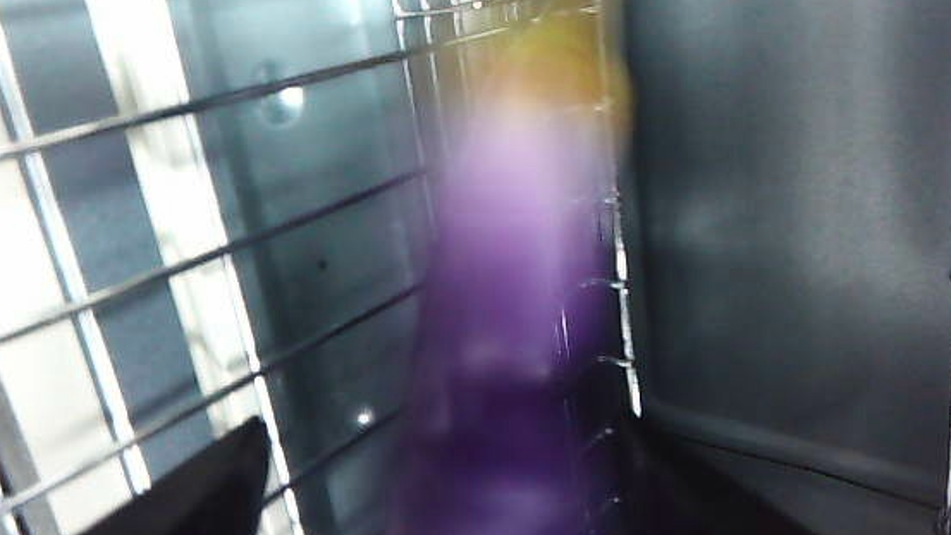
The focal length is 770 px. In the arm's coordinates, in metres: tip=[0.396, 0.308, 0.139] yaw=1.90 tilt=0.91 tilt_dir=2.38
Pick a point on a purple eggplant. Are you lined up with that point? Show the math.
Purple eggplant: at (504, 496)
Spot straight below the gripper: (126, 369)
Gap right in the image ≈ 0.028 m
Gap up in the image ≈ -0.017 m
Image right, in the arm's axes = (cos(yaw), sin(yaw)) = (cos(1.90), sin(1.90)) = (-0.323, 0.946)
Image up, in the arm's axes = (-sin(yaw), cos(yaw)) = (-0.946, -0.323)
Move = gap right × image right + gap up × image up = 0.028 × (-0.323, 0.946) + (-0.017) × (-0.946, -0.323) = (0.007, 0.032) m
New position = tip + move = (0.396, 0.308) + (0.007, 0.032) = (0.403, 0.340) m
Distance to move = √(0.007² + 0.032²) = 0.033 m
Lined up (within 0.02 m)? 0.033 ≥ 0.02, so no
